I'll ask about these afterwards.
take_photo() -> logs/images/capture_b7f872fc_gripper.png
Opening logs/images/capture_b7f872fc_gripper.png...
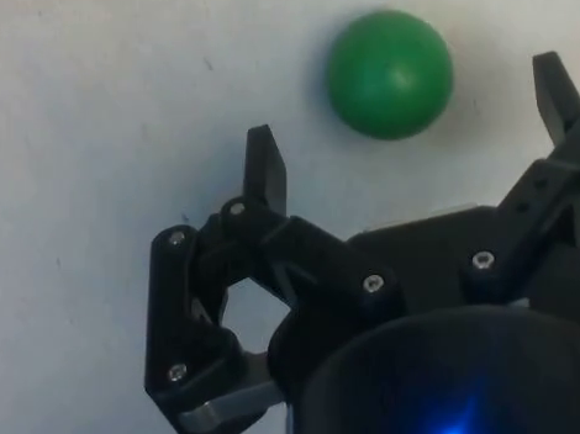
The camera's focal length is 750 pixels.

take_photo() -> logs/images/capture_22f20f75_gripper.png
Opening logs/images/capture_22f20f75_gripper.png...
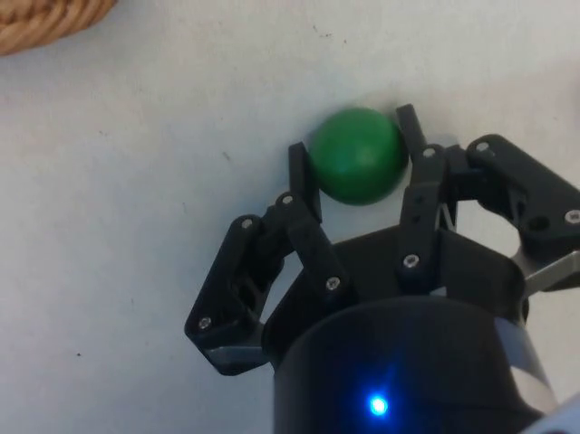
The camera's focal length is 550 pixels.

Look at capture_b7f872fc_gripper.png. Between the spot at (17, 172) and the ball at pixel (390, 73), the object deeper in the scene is the spot at (17, 172).
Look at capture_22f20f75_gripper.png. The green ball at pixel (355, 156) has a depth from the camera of 22.2 centimeters.
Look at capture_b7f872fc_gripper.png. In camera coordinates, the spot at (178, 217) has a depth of 31.2 centimeters.
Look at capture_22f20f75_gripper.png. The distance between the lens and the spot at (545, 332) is 35.2 centimeters.
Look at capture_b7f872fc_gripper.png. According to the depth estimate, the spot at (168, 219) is 31.2 centimeters from the camera.
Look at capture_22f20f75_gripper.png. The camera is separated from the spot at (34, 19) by 16.1 centimeters.
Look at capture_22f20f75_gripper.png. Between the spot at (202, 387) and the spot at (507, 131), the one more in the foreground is the spot at (507, 131).
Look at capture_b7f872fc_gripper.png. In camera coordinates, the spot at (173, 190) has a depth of 30.3 centimeters.
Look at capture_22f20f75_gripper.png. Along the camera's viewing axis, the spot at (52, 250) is 29.2 centimeters out.
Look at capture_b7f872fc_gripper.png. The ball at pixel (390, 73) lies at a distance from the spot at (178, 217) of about 11.8 centimeters.
